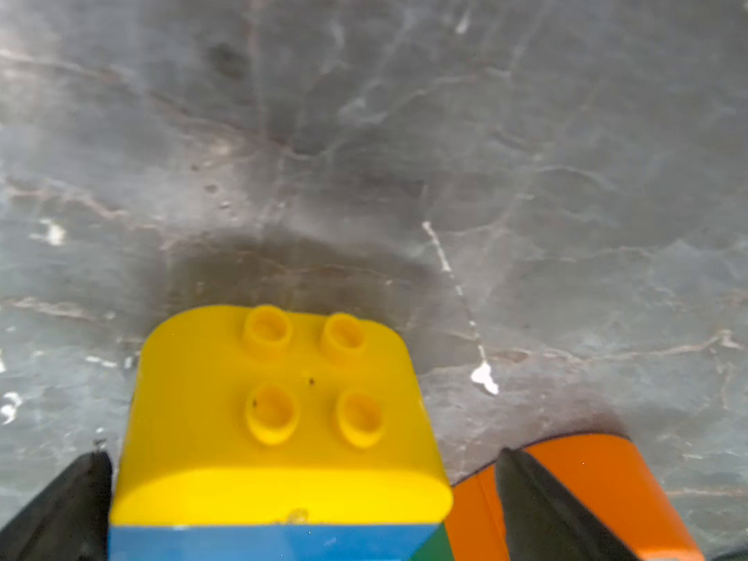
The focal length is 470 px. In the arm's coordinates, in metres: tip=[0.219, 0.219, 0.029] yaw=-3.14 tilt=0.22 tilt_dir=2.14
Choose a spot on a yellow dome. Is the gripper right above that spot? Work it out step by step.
Yellow dome: pixel (276, 410)
Spot straight below the gripper: (311, 478)
Gap right in the image ≈ -0.006 m
Gap up in the image ≈ 0.025 m
Image right, in the arm's axes = (cos(yaw), sin(yaw)) = (cos(-3.14), sin(-3.14)) = (-1.000, -0.002)
Image up, in the arm's axes = (-sin(yaw), cos(yaw)) = (0.002, -1.000)
Move = gap right × image right + gap up × image up = -0.006 × (-1.000, -0.002) + 0.025 × (0.002, -1.000) = (0.006, -0.025) m
New position = tip + move = (0.219, 0.219) + (0.006, -0.025) = (0.225, 0.194) m
Distance to move = √(0.006² + (-0.025)²) = 0.026 m
Lined up (within 0.02 m)? 0.026 ≥ 0.02, so no
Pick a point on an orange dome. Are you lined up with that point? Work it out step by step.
Orange dome: pixel (607, 488)
Spot straight below the gripper: (311, 478)
Gap right in the image ≈ 0.091 m
Gap up in the image ≈ -0.047 m
Image right, in the arm's axes = (cos(yaw), sin(yaw)) = (cos(-3.14), sin(-3.14)) = (-1.000, -0.002)
Image up, in the arm's axes = (-sin(yaw), cos(yaw)) = (0.002, -1.000)
Move = gap right × image right + gap up × image up = 0.091 × (-1.000, -0.002) + (-0.047) × (0.002, -1.000) = (-0.091, 0.047) m
New position = tip + move = (0.219, 0.219) + (-0.091, 0.047) = (0.128, 0.266) m
Distance to move = √((-0.091)² + 0.047²) = 0.102 m
Lined up (within 0.02 m)? 0.102 ≥ 0.02, so no
